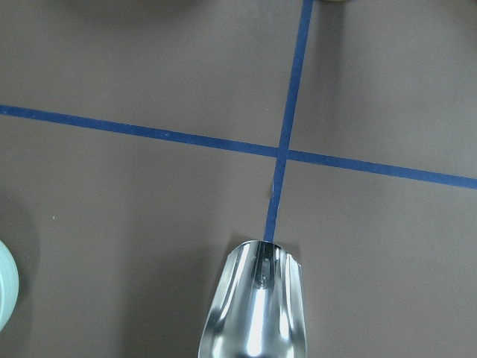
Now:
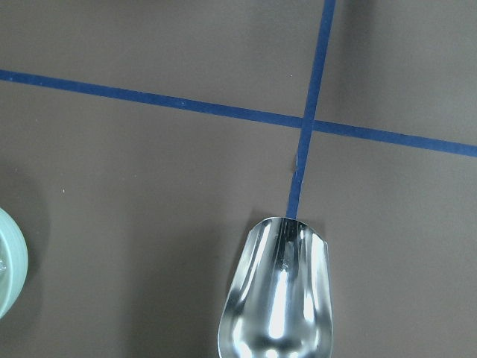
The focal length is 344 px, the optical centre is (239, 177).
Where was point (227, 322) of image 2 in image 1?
[208, 341]
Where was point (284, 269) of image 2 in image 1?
[261, 289]
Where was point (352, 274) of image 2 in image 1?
[326, 293]
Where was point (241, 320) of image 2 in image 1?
[221, 338]
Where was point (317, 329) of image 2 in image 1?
[292, 346]
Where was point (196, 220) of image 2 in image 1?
[179, 244]
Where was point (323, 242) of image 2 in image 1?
[297, 264]
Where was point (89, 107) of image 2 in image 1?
[78, 138]
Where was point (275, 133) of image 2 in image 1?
[252, 161]
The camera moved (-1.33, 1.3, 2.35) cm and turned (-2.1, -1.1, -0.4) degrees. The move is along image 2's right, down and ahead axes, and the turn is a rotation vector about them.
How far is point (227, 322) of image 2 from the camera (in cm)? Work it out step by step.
Match in image 1: (208, 341)
Lens distortion: small
Corrected for the turn = (208, 341) rotated by (2.1, 1.1, 0.4) degrees = (214, 325)
Parallax in x = 214 - 227 = -13 px
Pixels from centre = 214 - 239 = -25 px
Depth = (focal length * move right - pixels from centre * move ahead) / parallax = (344 * (-1.33) - (-25) * 2.35) / (-13) = (-457.52 - (-58.75)) / (-13) = -398.77 / (-13) = 30.7 cm
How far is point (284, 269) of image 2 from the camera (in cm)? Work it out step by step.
Match in image 1: (261, 289)
Lens distortion: small
Corrected for the turn = (261, 289) rotated by (2.1, 1.1, 0.4) degrees = (267, 276)
Parallax in x = 267 - 284 = -17 px
Pixels from centre = 267 - 239 = 28 px
Depth = (focal length * move right - pixels from centre * move ahead) / parallax = (344 * (-1.33) - 28 * 2.35) / (-17) = (-457.52 - 65.8) / (-17) = -523.32 / (-17) = 30.8 cm
